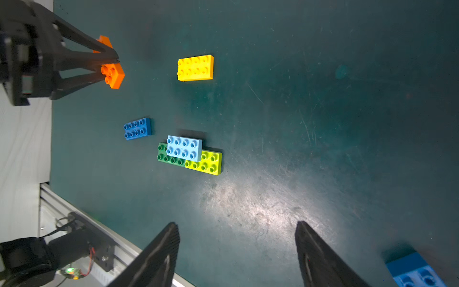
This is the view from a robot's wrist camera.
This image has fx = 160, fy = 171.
the light blue brick located at (x=184, y=147) side relative to gripper (left/right) = Left
tool tip to the light blue brick located at (x=184, y=147) along axis = 17cm
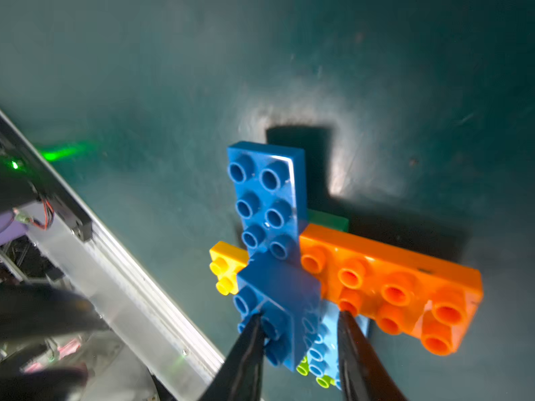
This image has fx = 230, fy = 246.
the orange brick located at (x=419, y=293) side relative to gripper (left/right) = Right
tool tip to the small square blue brick located at (x=322, y=351) along axis = 1cm
